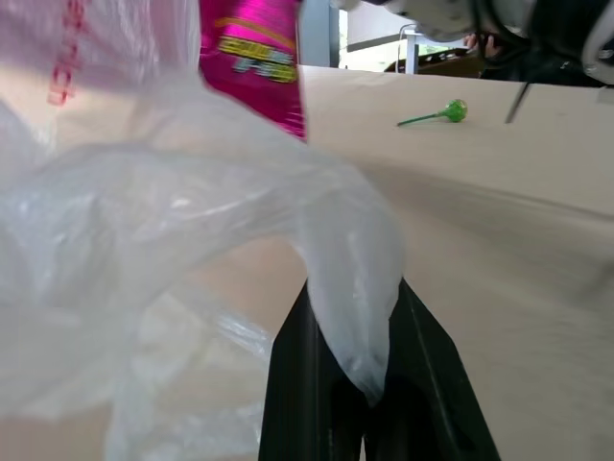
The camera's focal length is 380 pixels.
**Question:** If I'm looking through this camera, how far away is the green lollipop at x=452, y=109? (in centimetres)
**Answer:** 45.5

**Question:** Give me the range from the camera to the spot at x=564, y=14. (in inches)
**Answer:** 8.1

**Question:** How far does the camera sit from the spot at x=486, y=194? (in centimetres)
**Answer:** 29.5

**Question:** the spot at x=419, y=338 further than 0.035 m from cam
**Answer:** Yes

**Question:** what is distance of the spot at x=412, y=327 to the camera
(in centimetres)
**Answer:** 6.4

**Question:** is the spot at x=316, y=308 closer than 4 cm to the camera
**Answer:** No

